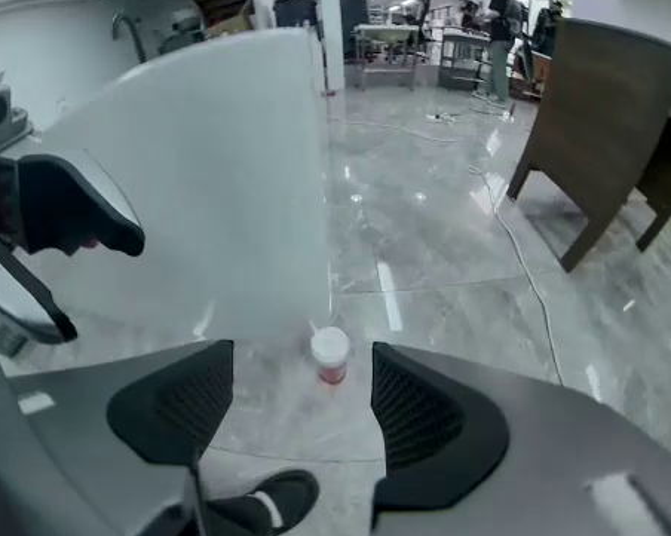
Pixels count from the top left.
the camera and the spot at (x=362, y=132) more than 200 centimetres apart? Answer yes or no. no
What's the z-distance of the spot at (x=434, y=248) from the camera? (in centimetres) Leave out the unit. 70.5
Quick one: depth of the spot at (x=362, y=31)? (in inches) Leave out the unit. 70.2
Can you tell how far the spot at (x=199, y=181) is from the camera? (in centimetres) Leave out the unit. 18.4
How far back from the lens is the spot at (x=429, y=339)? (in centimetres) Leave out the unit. 53.5
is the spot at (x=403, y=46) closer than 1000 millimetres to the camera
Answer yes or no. no
